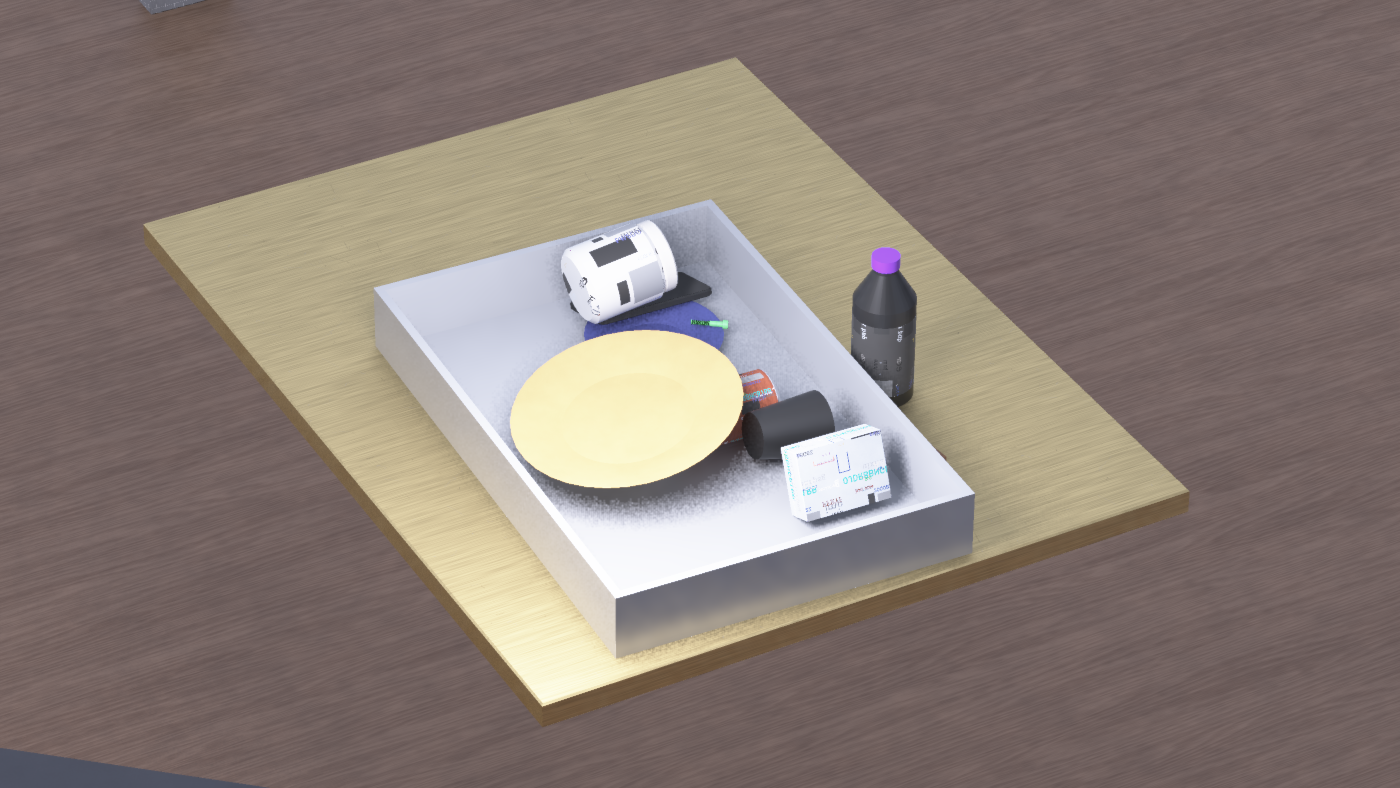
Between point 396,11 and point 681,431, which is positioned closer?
point 681,431

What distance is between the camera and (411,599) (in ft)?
21.418

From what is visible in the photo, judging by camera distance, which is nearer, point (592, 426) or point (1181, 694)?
point (592, 426)

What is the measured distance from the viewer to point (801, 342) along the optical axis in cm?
547.2

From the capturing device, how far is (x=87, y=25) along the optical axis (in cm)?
766.3

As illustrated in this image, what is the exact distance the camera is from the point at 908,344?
5401 mm

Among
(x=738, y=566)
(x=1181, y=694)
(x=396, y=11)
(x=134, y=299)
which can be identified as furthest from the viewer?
(x=396, y=11)

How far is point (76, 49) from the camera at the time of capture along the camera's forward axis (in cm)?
760.7

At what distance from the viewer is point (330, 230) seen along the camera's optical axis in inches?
224.65

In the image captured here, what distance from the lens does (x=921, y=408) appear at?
5.437 m

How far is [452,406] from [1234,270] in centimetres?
207.3

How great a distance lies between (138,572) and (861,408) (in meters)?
1.505

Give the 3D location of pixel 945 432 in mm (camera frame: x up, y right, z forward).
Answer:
(-40, 257, 5401)

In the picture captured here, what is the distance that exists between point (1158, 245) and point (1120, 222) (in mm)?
76

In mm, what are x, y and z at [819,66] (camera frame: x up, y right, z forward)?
(481, 176, 7583)

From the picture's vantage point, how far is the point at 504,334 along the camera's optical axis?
5.538 meters

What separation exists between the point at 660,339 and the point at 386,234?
18.16 inches
